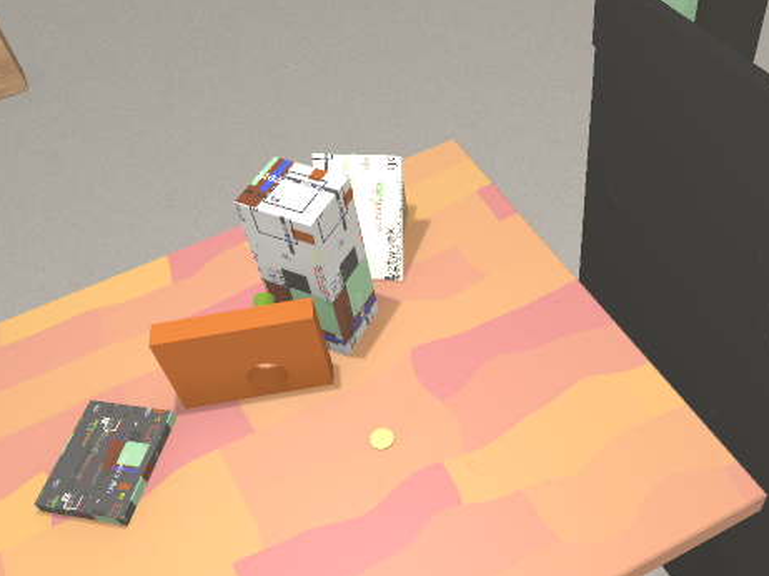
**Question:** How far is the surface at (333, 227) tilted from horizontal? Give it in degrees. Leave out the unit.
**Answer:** 90

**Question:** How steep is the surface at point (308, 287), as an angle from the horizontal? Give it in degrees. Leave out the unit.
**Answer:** 90

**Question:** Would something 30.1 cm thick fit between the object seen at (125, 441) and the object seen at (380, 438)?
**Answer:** no

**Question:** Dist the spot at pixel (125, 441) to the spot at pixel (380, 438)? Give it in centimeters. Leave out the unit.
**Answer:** 22.3

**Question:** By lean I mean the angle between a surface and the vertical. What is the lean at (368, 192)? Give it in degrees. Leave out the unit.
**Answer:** 31

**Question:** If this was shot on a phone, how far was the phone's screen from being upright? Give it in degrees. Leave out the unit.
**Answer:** 48

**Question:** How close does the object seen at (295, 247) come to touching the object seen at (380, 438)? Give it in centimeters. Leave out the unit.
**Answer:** 8.6

